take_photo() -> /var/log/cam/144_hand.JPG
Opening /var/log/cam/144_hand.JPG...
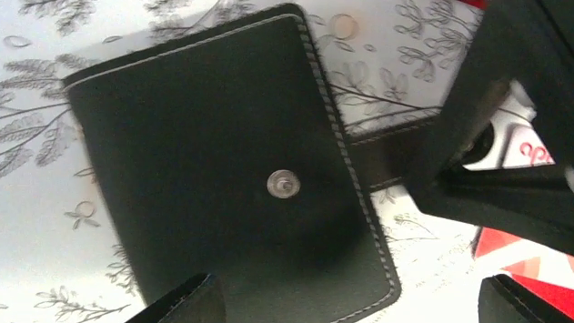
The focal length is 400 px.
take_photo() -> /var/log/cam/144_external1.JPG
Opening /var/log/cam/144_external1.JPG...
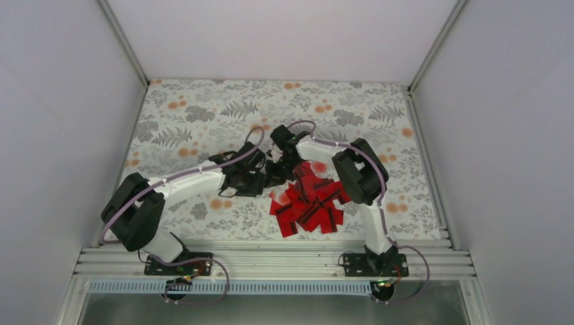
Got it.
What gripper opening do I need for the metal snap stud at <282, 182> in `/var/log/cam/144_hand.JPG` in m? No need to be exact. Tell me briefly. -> 0.01m
